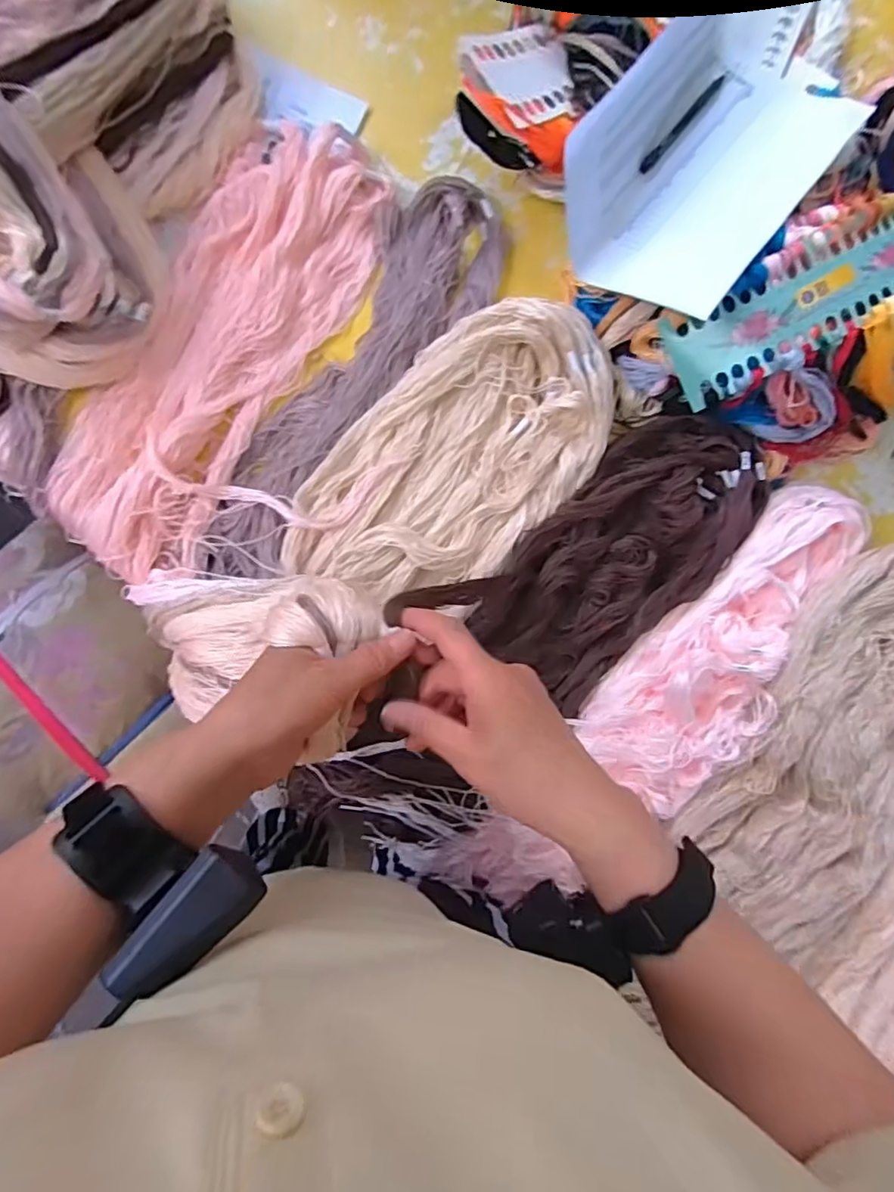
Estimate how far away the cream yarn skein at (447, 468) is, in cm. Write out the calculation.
Edge pixels: (309, 575), (575, 309)
Real size across the line of sight ≈ 31.8 cm
Size in pixels = √((575 − 309)² + (575 − 309)²) = 376 px
Focal length ≈ 590 px
Depth = focal length × real size ÷ size in pixels = 590 × 31.8 ÷ 376 = 49.9 cm
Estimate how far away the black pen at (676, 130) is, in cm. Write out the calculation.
Edge pixels: (726, 77), (639, 173)
Real size across the line of sight ≈ 11.4 cm
Size in pixels = √((726 − 639)² + (173 − 77)²) = 130 px
Depth = focal length × real size ÷ size in pixels = 590 × 11.4 ÷ 130 = 51.7 cm
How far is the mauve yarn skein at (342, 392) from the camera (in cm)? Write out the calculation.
Edge pixels: (488, 195), (235, 577)
Real size across the line of sight ≈ 38.9 cm
Size in pixels = √((488 − 235)² + (577 − 195)²) = 458 px
Depth = focal length × real size ÷ size in pixels = 590 × 38.9 ÷ 458 = 50.1 cm
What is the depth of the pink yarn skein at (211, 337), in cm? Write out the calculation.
Edge pixels: (354, 143), (96, 559)
Real size across the line of sight ≈ 40.7 cm
Size in pixels = √((354 − 96)² + (559 − 143)²) = 490 px
Depth = focal length × real size ÷ size in pixels = 590 × 40.7 ÷ 490 = 49.0 cm
